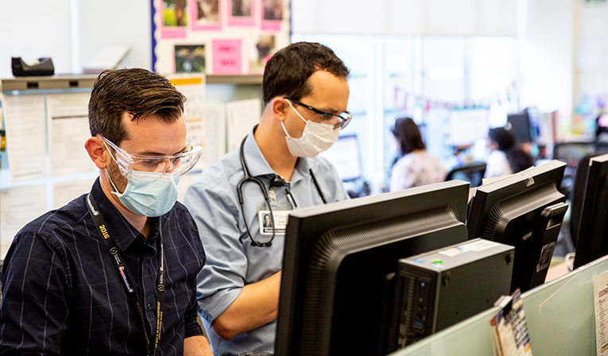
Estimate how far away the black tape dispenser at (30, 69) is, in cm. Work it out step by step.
Edge pixels: (11, 67), (54, 67)
Actual size ≈ 15.7 cm
Size in pixels = 54 − 11 = 43 px
Focal length ≈ 640 px
Depth = focal length × actual size / size in pixels = 640 × 15.7 / 43 = 233.7 cm
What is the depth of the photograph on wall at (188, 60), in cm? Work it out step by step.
Edge pixels: (174, 58), (205, 58)
Actual size ≈ 16.4 cm
Size in pixels = 205 − 174 = 31 px
Depth = focal length × actual size / size in pixels = 640 × 16.4 / 31 = 338.6 cm
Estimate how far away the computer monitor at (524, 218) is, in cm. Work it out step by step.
Edge pixels: (524, 170), (524, 292)
Actual size ≈ 26.4 cm
Size in pixels = 292 − 170 = 122 px
Depth = focal length × actual size / size in pixels = 640 × 26.4 / 122 = 138.5 cm
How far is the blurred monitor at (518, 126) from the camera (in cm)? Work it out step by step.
Edge pixels: (516, 113), (523, 143)
Actual size ≈ 28.5 cm
Size in pixels = √((523 − 516)² + (143 − 113)²) = 31 px
Depth = focal length × actual size / size in pixels = 640 × 28.5 / 31 = 588.4 cm
